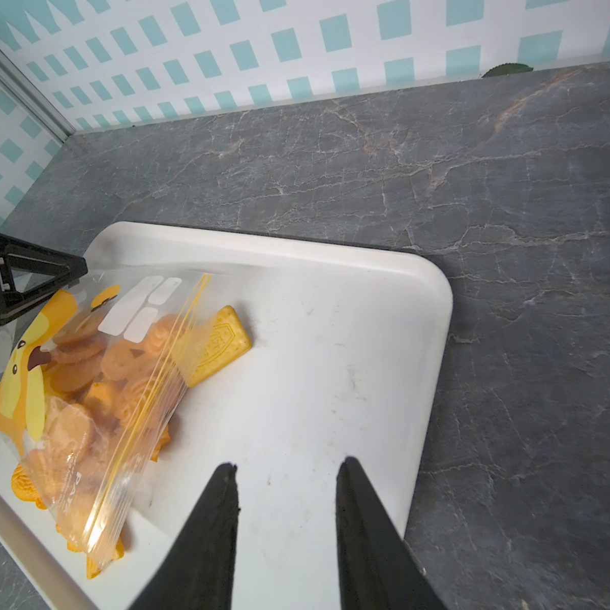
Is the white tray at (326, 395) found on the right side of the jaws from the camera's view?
Yes.
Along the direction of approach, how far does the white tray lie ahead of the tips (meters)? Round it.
Around 0.11 metres.
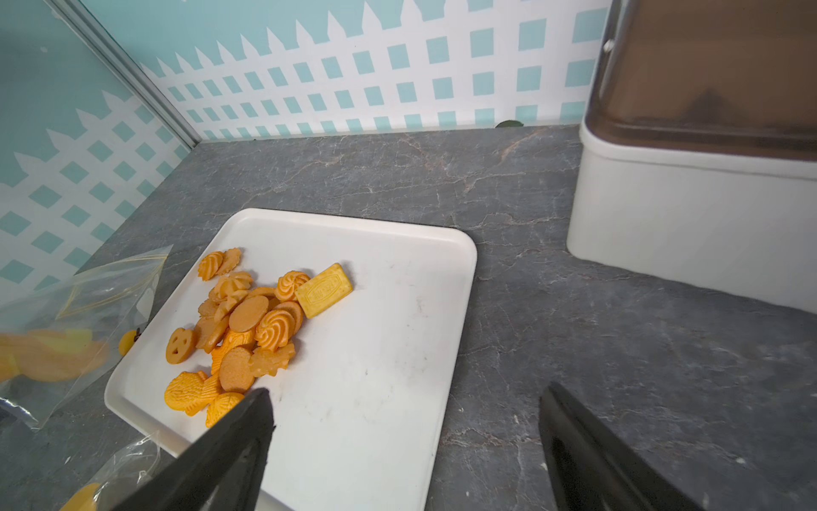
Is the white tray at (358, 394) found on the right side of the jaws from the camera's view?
No.
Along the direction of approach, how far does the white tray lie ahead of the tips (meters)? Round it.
Around 0.11 metres.
